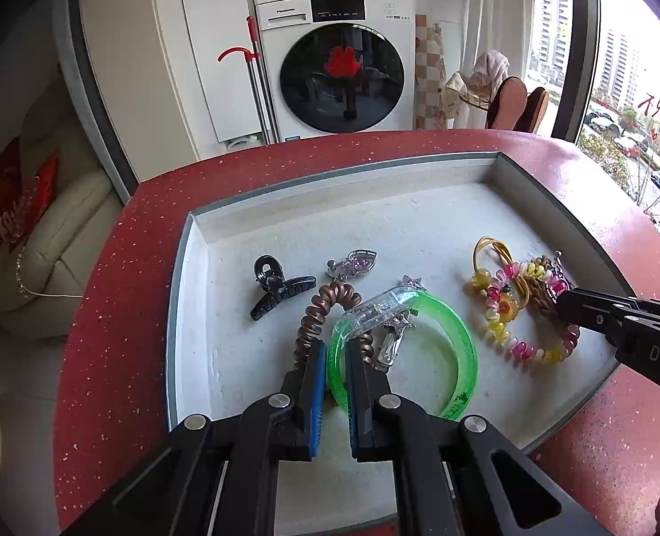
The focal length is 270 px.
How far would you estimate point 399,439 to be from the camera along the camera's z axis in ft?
0.198

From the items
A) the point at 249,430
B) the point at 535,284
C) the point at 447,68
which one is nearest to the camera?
the point at 249,430

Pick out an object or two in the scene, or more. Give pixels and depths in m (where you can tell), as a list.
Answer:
- silver heart clip [356, 260]: 0.172 m
- pink-yellow-white coil bracelet [503, 328]
- green bangle [458, 328]
- silver star clip [394, 342]: 0.137 m
- brown coil hair tie [316, 311]
- washing machine [343, 62]: 0.827 m

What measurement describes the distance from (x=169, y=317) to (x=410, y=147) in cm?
30.1

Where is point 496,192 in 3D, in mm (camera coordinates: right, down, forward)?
(160, -75, 224)

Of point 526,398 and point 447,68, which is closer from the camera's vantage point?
point 526,398

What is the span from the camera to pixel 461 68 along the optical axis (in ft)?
2.918

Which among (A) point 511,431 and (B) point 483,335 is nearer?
(A) point 511,431

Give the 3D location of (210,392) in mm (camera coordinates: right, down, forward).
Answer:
(-67, 69, 132)

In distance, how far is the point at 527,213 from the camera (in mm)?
200

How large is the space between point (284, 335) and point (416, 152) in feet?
0.829

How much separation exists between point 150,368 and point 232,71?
3.570ft

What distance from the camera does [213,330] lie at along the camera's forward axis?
15.8 centimetres

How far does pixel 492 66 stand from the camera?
2.031 ft

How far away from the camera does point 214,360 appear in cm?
14.5

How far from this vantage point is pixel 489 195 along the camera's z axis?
220 millimetres

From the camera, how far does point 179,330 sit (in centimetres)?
13.1

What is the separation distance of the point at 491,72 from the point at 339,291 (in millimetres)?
1010
